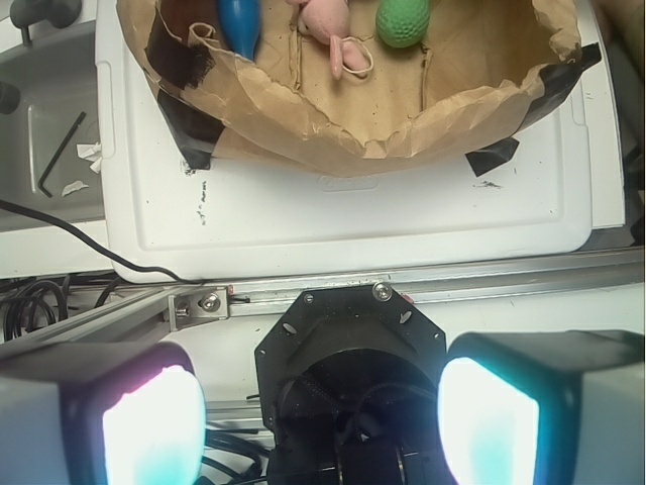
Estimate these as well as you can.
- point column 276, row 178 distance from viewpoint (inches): 10.3
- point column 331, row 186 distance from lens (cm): 25.9
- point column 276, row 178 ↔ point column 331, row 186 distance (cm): 4.4
